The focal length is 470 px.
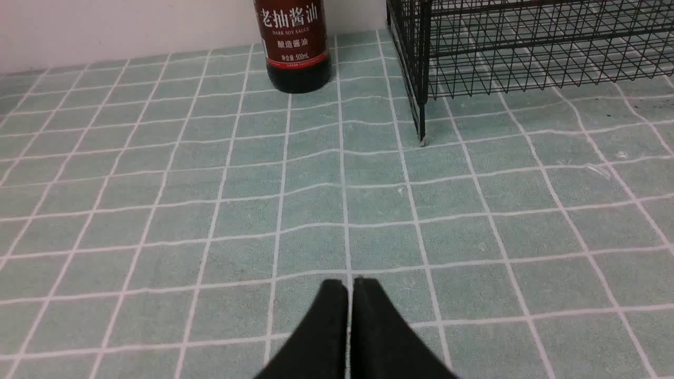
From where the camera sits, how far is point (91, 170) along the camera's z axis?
1.325 feet

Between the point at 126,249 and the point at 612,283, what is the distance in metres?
0.310

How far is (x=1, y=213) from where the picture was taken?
1.217 ft

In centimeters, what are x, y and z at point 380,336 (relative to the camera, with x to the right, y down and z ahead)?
(0.7, 2.6, 8.6)

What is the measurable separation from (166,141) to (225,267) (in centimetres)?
17.1

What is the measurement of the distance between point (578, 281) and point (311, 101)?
0.284 meters

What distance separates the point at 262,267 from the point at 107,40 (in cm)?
39.5

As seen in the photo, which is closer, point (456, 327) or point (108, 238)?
point (456, 327)

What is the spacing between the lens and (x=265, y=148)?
1.340ft

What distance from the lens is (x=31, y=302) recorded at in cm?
30.1

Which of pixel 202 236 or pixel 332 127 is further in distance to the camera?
pixel 332 127

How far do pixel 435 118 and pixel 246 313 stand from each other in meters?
0.241

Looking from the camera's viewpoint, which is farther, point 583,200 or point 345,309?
point 583,200

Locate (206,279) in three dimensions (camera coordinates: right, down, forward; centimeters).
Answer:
(-8.5, 5.4, 30.4)

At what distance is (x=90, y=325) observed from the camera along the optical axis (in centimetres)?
28.5

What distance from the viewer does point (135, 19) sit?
53.7 centimetres

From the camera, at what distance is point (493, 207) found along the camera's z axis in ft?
1.088

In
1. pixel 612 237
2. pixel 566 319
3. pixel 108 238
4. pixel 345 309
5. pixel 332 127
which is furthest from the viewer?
pixel 332 127

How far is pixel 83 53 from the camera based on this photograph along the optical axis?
0.559 m

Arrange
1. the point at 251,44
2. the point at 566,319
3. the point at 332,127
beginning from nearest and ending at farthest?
the point at 566,319, the point at 332,127, the point at 251,44

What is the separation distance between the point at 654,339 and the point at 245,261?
0.780 feet

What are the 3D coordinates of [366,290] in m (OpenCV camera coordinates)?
(0.006, 0.021, 0.106)

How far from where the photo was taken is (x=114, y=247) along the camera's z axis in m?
0.332
